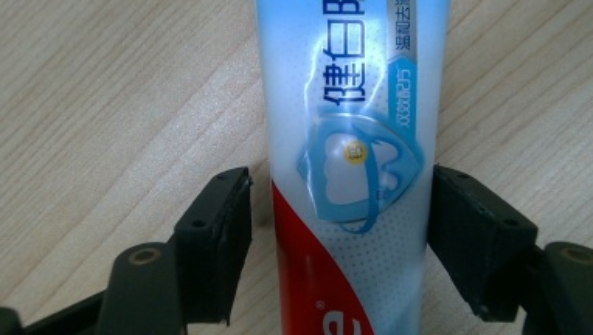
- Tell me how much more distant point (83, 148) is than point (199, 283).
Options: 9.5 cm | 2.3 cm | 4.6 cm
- 4.6 cm
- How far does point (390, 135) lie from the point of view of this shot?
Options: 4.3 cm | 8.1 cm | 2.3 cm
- 8.1 cm
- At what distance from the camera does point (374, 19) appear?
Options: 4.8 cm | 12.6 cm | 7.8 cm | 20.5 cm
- 7.8 cm
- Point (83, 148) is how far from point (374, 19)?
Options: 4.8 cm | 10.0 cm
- 10.0 cm
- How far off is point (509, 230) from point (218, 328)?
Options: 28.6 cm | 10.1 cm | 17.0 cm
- 10.1 cm
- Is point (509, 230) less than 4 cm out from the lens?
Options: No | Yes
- No
